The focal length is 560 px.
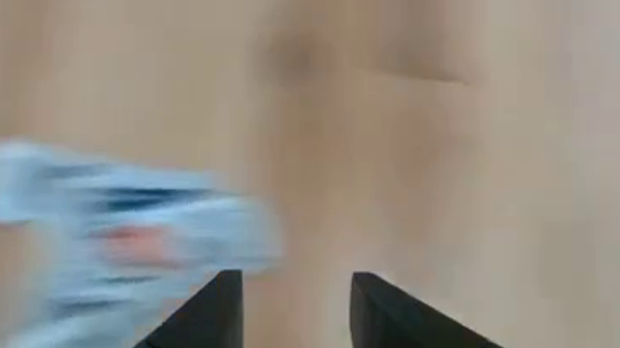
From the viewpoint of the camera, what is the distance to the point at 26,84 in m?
0.211

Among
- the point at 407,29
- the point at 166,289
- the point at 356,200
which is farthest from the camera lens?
the point at 407,29

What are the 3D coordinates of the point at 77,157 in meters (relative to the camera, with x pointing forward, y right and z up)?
(0.205, -0.089, 0.006)

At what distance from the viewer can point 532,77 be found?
24.1 cm

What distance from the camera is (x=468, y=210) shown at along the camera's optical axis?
0.220 meters

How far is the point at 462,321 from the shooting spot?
0.207 metres

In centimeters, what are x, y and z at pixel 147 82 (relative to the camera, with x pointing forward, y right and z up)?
(21.8, -6.5, 3.7)

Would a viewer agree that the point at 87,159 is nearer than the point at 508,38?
Yes

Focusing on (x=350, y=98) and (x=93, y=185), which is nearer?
(x=93, y=185)

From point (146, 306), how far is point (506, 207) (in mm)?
141

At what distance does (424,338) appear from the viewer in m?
0.077

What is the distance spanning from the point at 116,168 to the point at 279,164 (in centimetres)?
6.2

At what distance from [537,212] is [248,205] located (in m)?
0.111

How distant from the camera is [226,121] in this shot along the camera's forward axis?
21.8 centimetres

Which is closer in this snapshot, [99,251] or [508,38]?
[99,251]

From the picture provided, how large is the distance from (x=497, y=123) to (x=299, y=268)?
3.92 inches

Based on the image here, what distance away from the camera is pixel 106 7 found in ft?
0.741

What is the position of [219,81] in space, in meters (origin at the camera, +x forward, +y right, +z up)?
(0.223, -0.037, 0.037)

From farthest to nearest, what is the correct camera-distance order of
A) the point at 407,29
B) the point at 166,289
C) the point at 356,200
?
the point at 407,29 → the point at 356,200 → the point at 166,289

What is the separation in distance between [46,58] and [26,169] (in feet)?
0.156

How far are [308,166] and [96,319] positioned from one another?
9.7 cm

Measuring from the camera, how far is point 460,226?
0.715 feet

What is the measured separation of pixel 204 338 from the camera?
0.240 feet
